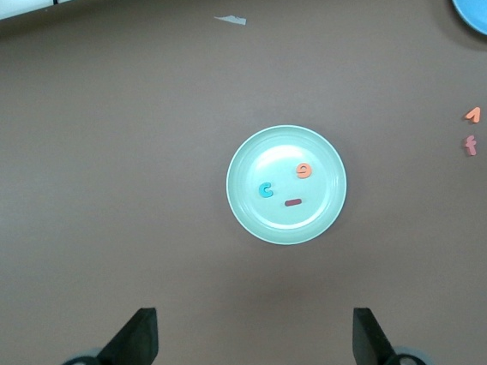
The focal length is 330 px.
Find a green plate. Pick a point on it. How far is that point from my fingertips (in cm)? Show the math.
Where the fingertips would meet: at (256, 315), depth ≈ 16.4 cm
Green plate: at (286, 177), depth ≈ 56.6 cm
Ahead = object depth − fingertip depth = 56.6 − 16.4 = 40.2 cm
Right of the fingertips ≈ 2.7 cm
Down from the fingertips ≈ -8.2 cm
Distance = √(ahead² + right² + down²) = √(40.2² + 2.7² + (-8.2)²) = 41.1 cm
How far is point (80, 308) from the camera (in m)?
0.587
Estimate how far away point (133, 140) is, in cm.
56.9
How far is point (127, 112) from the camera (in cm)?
56.7
